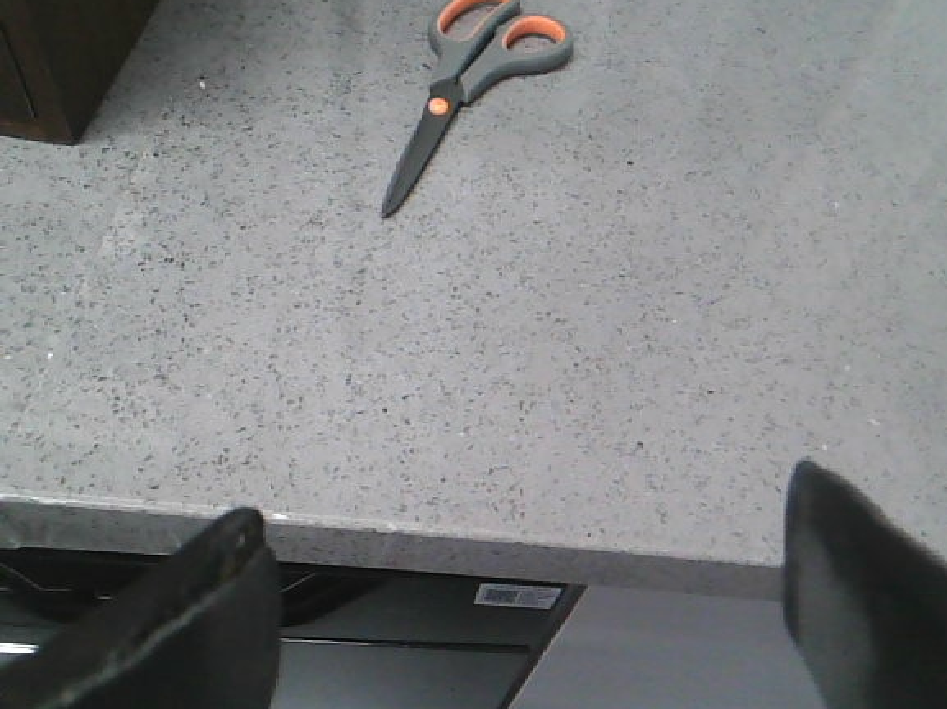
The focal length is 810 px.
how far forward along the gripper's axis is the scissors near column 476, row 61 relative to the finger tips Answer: approximately 14.7 inches
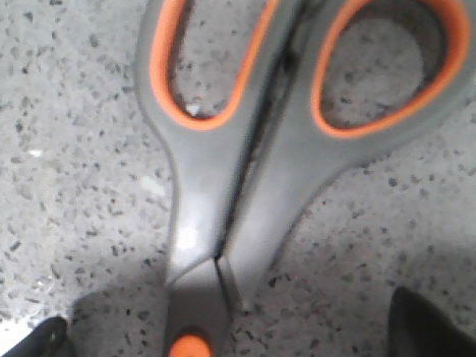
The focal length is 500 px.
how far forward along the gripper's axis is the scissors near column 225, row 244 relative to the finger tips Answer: approximately 0.6 inches
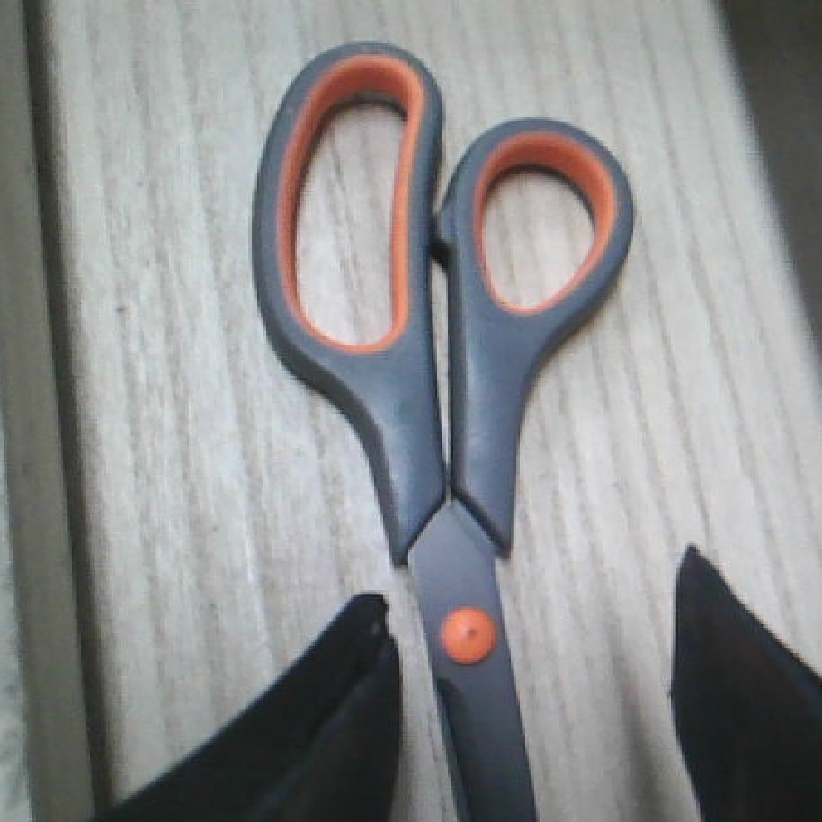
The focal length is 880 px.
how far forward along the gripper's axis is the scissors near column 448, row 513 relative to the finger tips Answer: approximately 2.1 inches
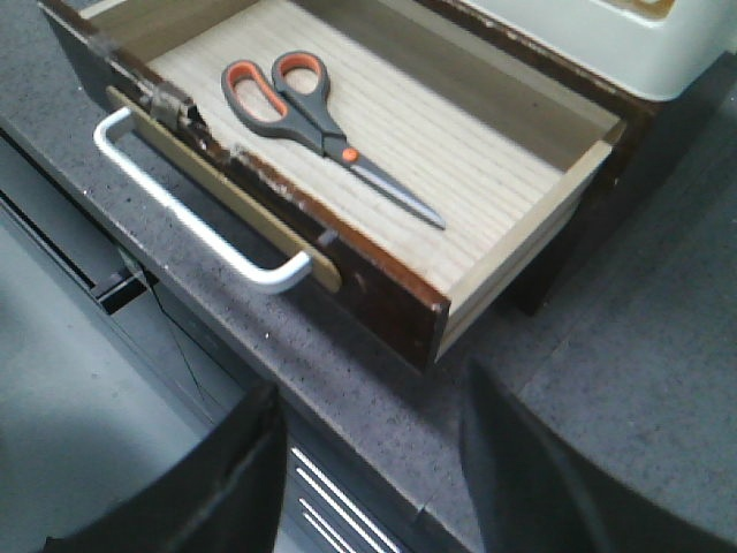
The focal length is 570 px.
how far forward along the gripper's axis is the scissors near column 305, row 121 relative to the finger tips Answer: approximately 11.6 inches
